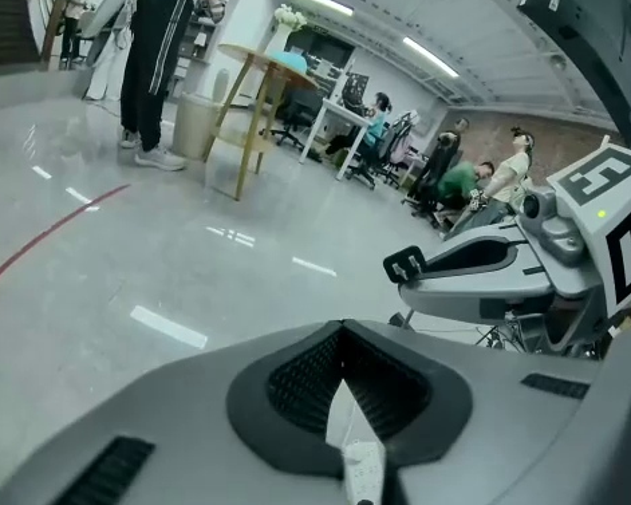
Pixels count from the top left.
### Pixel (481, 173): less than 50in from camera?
no

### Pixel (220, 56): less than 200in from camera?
yes

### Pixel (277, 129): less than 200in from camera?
yes

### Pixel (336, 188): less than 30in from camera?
no

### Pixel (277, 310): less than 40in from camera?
yes

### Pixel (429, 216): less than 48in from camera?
no

